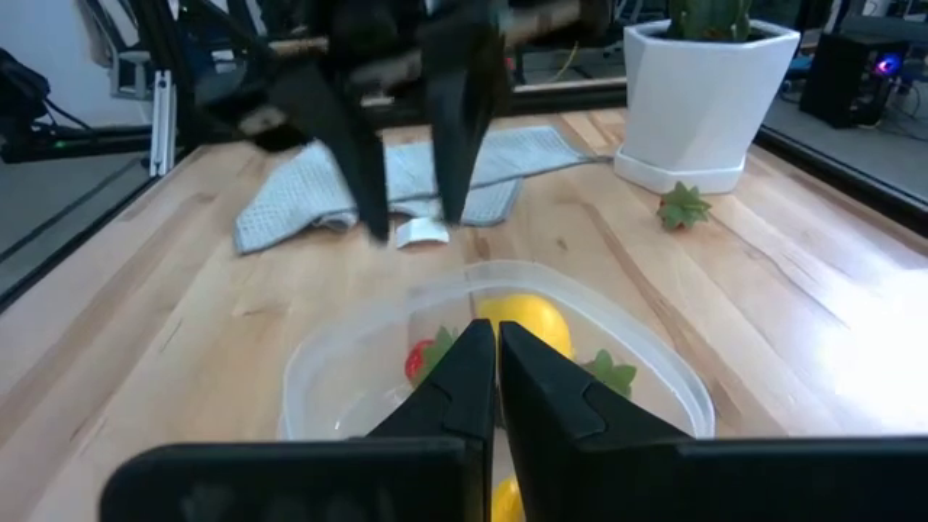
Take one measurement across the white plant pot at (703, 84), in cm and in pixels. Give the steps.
Physical size ≈ 12.9 cm
Edges: (700, 188), (711, 43)
Size in the image = √((711 − 700)² + (188 − 43)²) = 145 px
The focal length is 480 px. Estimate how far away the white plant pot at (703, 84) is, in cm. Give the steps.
Distance = focal length × physical size ÷ size in the image = 480 × 12.9 ÷ 145 = 42.7 cm
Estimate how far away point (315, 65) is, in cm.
19.9
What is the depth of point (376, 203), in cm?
19.6
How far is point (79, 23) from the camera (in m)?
2.838
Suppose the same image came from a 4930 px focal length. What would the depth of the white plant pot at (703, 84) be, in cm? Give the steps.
Distance = focal length × physical size ÷ size in the image = 4930 × 12.9 ÷ 145 = 438.6 cm
